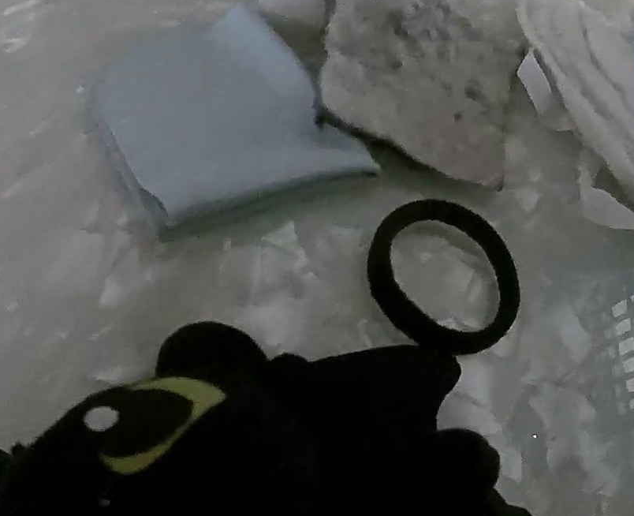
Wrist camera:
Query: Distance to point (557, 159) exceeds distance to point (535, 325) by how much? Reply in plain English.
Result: Just about 34 mm.
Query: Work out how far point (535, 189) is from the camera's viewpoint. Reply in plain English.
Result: The camera is 161 mm from point (535, 189).
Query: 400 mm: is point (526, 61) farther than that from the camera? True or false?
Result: False
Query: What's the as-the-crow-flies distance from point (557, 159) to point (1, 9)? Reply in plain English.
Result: They're about 242 mm apart.
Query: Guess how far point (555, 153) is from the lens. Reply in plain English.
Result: Looks like 172 mm.
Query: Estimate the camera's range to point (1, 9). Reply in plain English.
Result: Estimated at 164 mm.
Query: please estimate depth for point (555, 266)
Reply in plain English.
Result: Roughly 149 mm.
